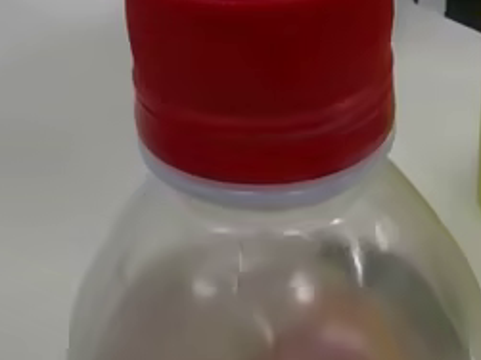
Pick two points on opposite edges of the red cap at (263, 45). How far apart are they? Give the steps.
Physical size: about 3.0 cm
Endpoints: (131, 45), (391, 45)
Size in pixels = 391 - 131 = 260 px
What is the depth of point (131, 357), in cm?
10.2
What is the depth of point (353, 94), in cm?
8.3
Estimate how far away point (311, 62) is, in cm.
7.8
